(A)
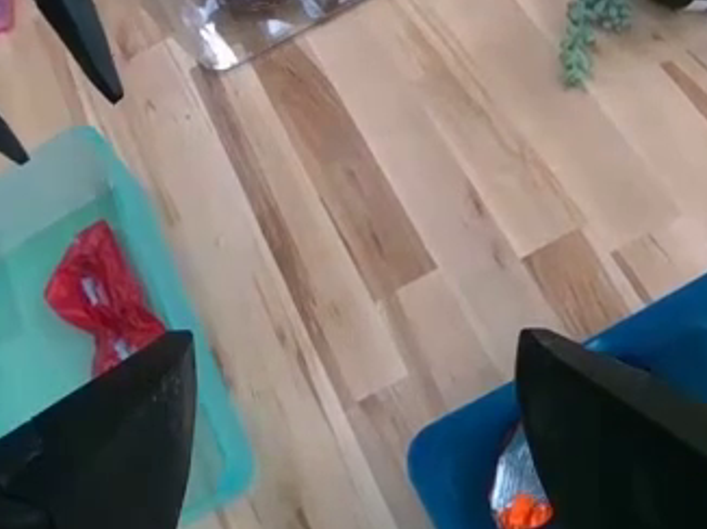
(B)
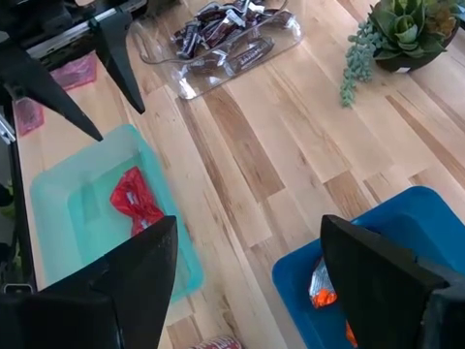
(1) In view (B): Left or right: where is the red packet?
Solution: Left
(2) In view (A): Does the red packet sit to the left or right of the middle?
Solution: Left
